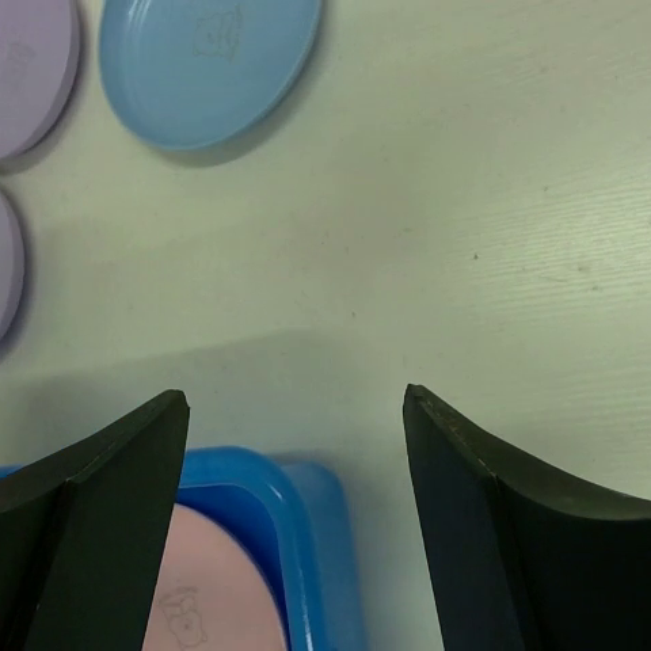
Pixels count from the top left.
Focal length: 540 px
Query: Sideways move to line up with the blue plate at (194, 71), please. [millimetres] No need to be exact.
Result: 85 mm left.
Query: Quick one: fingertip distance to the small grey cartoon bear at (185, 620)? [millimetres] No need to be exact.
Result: 317 mm.
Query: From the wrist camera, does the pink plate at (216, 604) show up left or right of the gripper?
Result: Left.
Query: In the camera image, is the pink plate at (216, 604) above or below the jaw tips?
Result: Below.
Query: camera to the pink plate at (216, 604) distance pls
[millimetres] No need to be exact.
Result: 374 mm.
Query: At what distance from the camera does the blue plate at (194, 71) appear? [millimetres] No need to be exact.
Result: 414 mm.
